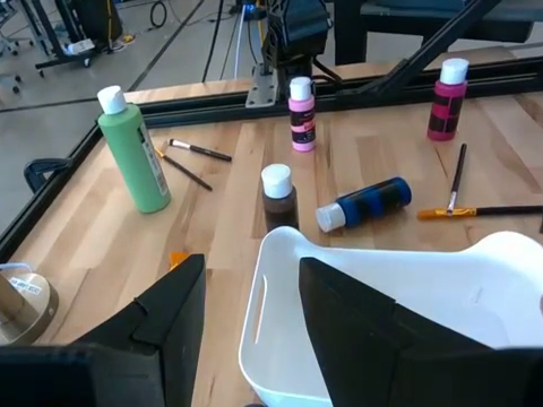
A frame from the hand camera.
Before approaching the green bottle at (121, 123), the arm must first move 12.0 cm left and 0.3 cm up.
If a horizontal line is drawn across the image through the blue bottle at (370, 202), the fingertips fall below it.
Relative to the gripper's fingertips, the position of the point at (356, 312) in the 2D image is lower.
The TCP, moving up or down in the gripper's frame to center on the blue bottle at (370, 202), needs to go 7.1 cm down.
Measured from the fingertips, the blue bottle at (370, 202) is 31.2 cm away.
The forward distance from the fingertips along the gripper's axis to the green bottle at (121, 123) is 31.6 cm.
